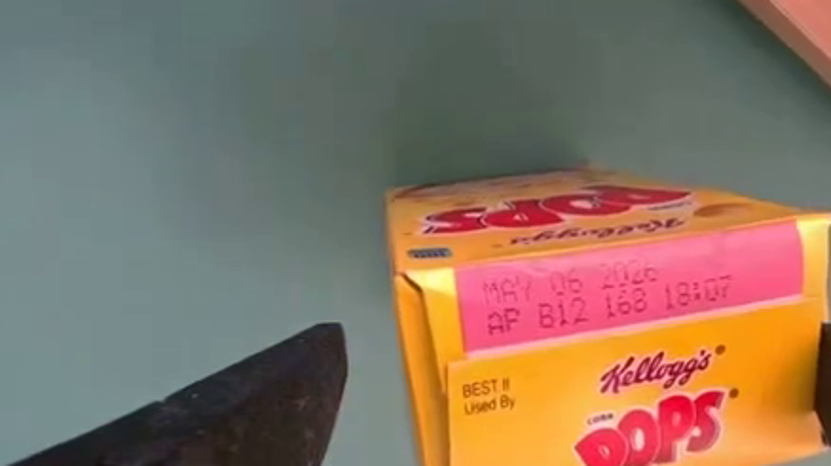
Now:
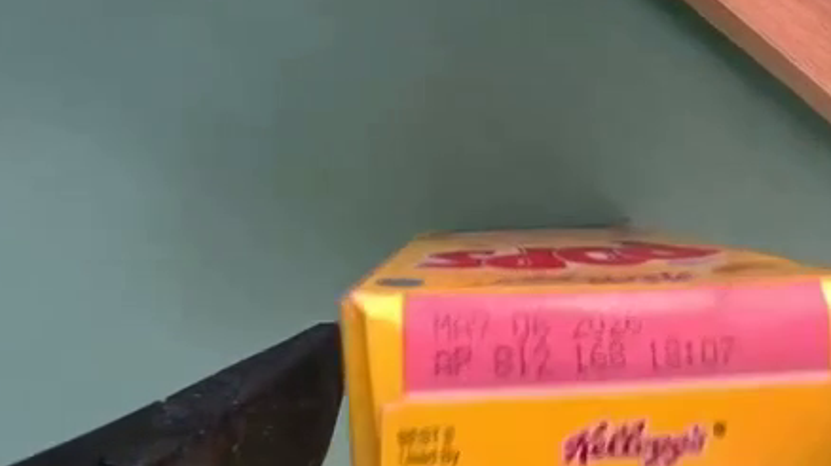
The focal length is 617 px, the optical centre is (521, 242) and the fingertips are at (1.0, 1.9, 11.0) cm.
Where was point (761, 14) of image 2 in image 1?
out of view
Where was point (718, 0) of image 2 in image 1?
out of view
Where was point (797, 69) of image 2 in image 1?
[802, 33]
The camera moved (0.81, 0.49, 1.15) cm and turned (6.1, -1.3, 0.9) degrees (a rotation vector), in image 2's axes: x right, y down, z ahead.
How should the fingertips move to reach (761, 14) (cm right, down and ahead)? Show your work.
Match in image 1: out of view, so can't triangulate
Depth ≈ 15.9 cm
Right of the camera ≈ 6.3 cm
Down from the camera ≈ -6.0 cm
From the fingertips = (right, down, depth) - fingertips = (6.3, -6.0, 15.9) - (1.0, 1.9, 11.0) = (5.3, -7.9, 4.9) cm
Is that point where the fingertips would close? no
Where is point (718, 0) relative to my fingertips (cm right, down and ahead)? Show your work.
Match in image 1: out of view, so can't triangulate
Depth ≈ 15.7 cm
Right of the camera = (x - centre x) × depth / focal length = (718 - 521) × 15.7 / 617 = 5.0 cm
Down from the camera = (y - centre y) × depth / focal length = (0 - 242) × 15.7 / 617 = -6.2 cm
From the fingertips = (right, down, depth) - fingertips = (5.0, -6.2, 15.7) - (1.0, 1.9, 11.0) = (4.0, -8.1, 4.7) cm
Is that point where the fingertips would close? no
